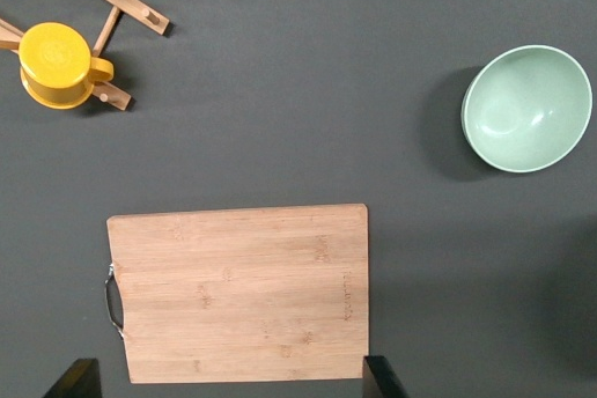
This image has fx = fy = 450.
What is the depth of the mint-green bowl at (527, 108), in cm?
50.7
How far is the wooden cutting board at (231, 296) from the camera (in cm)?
59.9
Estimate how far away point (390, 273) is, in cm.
58.5
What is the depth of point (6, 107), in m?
0.563
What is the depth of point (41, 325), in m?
0.625
